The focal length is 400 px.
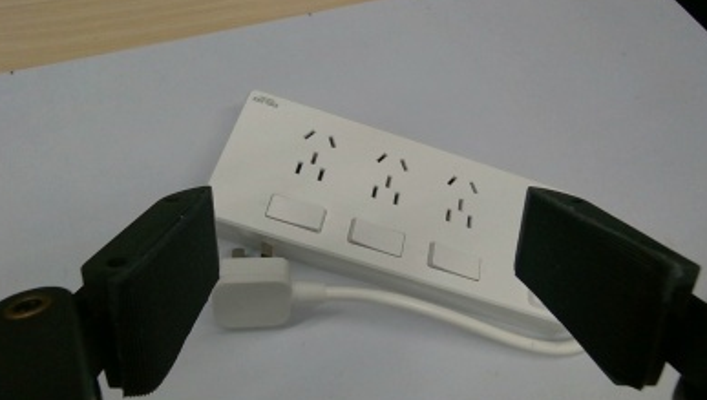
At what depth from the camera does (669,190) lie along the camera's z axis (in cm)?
30.7

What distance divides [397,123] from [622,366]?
0.221 m

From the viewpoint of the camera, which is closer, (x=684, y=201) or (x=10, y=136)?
(x=10, y=136)

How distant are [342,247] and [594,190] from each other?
20.1 centimetres

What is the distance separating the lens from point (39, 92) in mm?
231

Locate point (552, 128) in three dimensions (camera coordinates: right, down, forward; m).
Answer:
(0.151, -0.054, 0.306)

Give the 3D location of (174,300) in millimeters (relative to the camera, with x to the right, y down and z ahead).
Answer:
(-36, 20, 78)

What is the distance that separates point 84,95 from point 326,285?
0.189m

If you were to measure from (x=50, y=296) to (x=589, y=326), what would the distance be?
0.335 ft

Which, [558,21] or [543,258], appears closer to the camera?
[543,258]

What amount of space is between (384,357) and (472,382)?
1.93 inches

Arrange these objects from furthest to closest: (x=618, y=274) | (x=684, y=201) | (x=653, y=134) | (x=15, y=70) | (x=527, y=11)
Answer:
(x=527, y=11) > (x=653, y=134) > (x=684, y=201) > (x=15, y=70) > (x=618, y=274)

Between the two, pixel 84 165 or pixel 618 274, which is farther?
pixel 84 165

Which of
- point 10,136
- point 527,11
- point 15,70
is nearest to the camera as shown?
point 10,136

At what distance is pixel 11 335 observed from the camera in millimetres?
56

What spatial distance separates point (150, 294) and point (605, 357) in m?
0.088

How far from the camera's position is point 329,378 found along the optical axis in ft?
0.645

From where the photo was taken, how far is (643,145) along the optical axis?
323 millimetres

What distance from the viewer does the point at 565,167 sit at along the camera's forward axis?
0.957 ft

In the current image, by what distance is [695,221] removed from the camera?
0.299 m

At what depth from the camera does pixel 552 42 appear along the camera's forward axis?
0.354 metres

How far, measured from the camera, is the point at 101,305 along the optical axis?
0.211 feet

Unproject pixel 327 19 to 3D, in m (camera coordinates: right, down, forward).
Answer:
(-0.020, -0.142, 0.312)
